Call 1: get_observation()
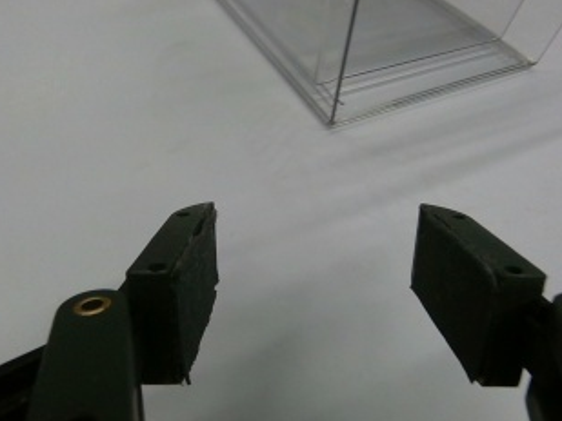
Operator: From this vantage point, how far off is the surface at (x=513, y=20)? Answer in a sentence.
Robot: The distance between the camera and the surface at (x=513, y=20) comes out to 24.8 centimetres.
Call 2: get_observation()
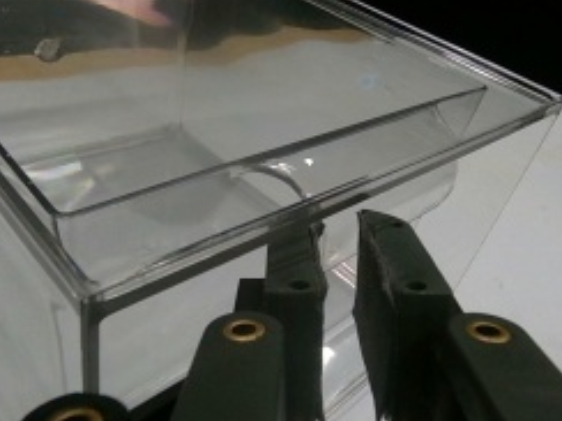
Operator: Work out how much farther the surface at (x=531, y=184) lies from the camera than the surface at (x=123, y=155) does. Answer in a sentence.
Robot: Relative to the surface at (x=123, y=155), the surface at (x=531, y=184) is further back by 9.0 centimetres.
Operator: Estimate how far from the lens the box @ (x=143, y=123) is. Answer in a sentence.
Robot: Seen from the camera, the box @ (x=143, y=123) lies at a depth of 29.3 centimetres.
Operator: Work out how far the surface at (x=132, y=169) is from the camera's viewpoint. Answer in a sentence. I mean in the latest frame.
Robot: Judging by eye, the surface at (x=132, y=169) is 26.4 centimetres from the camera.
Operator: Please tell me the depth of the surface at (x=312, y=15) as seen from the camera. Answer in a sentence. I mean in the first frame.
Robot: The distance between the camera and the surface at (x=312, y=15) comes out to 17.7 centimetres.
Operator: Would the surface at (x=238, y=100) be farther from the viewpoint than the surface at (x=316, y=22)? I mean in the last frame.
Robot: Yes
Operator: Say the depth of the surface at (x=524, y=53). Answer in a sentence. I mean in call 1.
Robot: From where the picture was taken, the surface at (x=524, y=53) is about 25.2 centimetres away.
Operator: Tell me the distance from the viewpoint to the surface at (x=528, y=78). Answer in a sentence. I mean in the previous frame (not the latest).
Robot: The surface at (x=528, y=78) appears at a camera distance of 24.3 centimetres.
